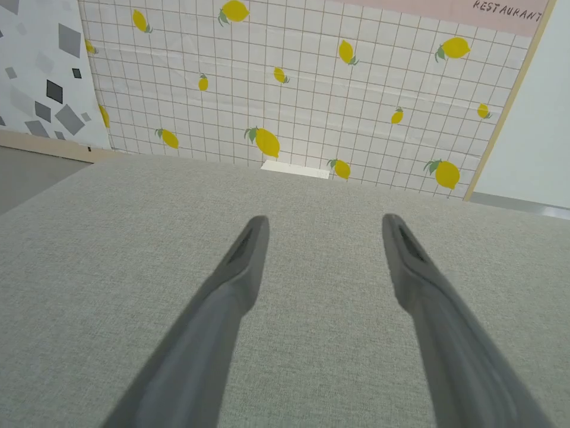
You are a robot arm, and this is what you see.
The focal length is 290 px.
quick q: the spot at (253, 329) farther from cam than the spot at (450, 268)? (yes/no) No
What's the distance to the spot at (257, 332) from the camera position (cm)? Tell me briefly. 21.7 cm from the camera.
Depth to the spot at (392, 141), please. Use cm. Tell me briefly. Around 85.3 cm.
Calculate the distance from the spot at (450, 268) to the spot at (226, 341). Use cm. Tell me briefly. Looks like 27.7 cm.
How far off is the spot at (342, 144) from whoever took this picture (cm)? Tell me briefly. Maybe 89.4 cm.
